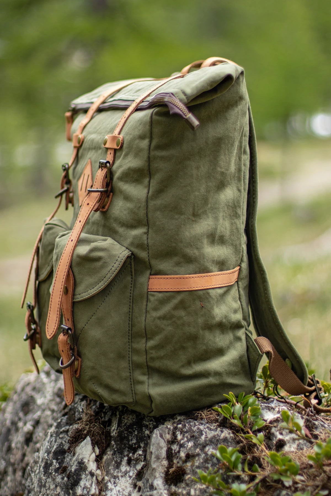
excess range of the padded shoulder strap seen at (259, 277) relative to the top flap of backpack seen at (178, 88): 15.7 cm
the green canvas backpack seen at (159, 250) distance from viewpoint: 82.1 cm
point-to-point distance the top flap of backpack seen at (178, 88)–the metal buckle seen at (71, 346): 36.3 cm
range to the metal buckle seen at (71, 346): 86.1 cm
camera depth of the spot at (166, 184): 81.1 cm
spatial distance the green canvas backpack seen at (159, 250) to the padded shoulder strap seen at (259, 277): 18.2 cm
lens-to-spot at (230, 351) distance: 86.8 cm
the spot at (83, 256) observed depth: 83.4 cm
